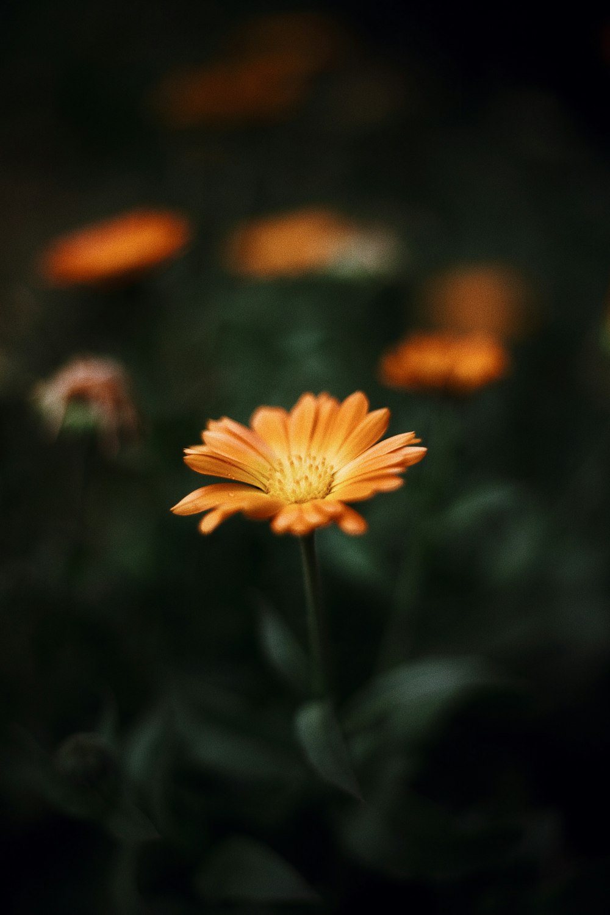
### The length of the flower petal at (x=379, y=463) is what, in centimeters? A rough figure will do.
About 2 cm

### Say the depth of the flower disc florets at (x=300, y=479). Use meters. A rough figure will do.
About 0.18 m

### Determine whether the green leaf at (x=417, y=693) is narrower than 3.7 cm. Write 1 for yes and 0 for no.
1

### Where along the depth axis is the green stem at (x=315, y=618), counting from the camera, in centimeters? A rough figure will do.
About 18 cm

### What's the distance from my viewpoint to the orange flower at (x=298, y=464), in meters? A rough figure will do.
About 0.19 m

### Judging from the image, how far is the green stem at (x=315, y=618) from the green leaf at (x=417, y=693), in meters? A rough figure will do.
About 0.04 m

